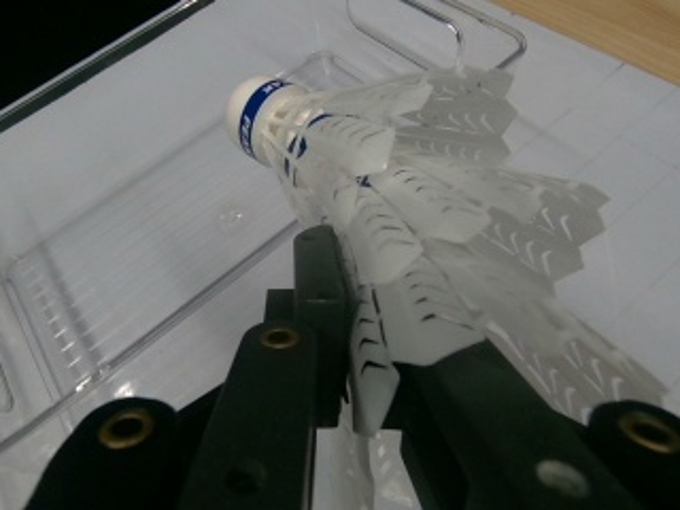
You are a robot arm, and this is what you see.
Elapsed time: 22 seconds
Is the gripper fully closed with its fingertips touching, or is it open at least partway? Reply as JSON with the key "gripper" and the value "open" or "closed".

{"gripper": "open"}

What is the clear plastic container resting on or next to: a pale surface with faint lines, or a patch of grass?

A pale surface with faint lines

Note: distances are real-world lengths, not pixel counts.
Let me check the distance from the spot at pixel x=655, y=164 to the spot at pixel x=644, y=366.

Roughly 11 cm in a straight line.

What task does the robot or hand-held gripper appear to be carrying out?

It seems to be picking up or placing a shuttlecock at a clear plastic container.

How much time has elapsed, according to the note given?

22 seconds

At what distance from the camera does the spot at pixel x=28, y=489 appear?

I'd say 20 cm.

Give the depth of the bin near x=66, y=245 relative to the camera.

Approximately 26 cm.

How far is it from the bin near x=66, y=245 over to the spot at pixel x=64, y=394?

About 9 cm apart.

